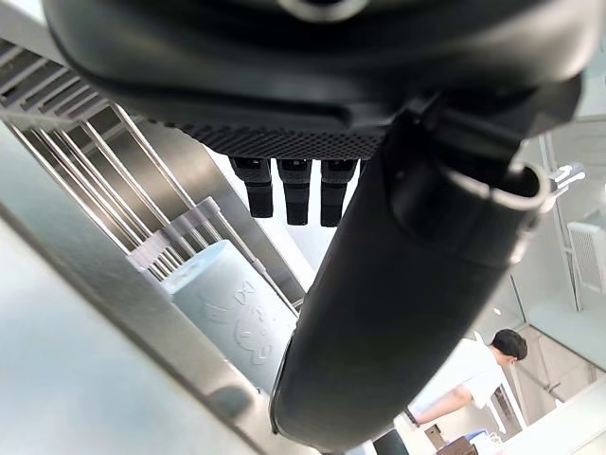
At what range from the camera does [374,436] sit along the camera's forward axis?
0.246ft

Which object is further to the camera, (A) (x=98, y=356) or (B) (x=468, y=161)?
(A) (x=98, y=356)

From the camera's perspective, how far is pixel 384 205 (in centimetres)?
4.6

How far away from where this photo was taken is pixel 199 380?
3.90 inches

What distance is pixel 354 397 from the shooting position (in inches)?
2.56

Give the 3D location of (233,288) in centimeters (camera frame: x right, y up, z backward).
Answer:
(-5.4, -3.0, -18.2)

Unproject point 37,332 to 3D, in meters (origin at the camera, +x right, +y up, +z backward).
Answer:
(-0.064, -0.021, -0.064)

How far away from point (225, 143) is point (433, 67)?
59mm

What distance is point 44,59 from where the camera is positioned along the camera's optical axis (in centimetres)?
15.2

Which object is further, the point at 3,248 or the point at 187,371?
the point at 187,371

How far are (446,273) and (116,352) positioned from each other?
0.089 m

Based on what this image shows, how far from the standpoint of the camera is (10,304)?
0.062 metres

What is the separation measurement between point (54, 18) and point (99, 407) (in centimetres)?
7.8

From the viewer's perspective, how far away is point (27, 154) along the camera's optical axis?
0.087 m

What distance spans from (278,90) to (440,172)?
0.091 feet

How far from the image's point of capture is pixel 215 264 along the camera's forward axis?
0.179 m

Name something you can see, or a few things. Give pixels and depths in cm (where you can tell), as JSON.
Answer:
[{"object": "person", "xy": [459, 380]}, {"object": "cup", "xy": [222, 307], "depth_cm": 17.1}]

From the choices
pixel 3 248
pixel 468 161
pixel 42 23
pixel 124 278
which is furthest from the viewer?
pixel 42 23
